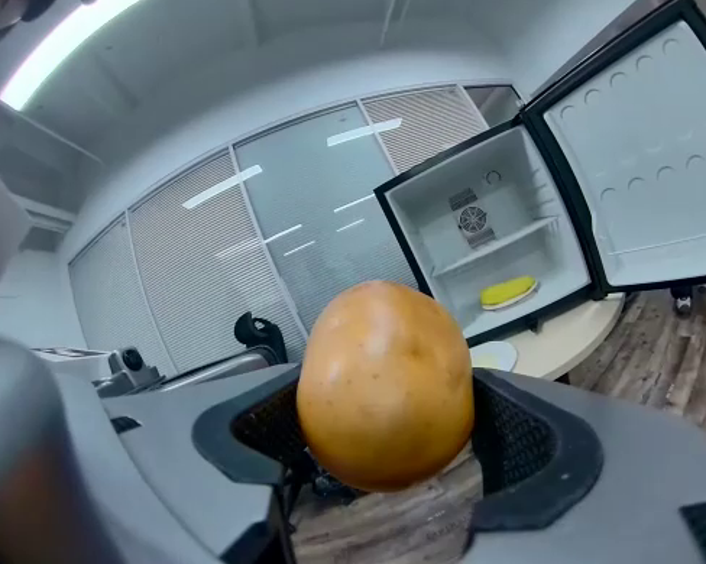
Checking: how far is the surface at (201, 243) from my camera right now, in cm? 147.9 cm.
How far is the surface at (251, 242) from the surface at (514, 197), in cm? 153.3 cm.
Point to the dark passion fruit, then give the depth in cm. I don't see a dark passion fruit.
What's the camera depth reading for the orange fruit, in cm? 4.5 cm.
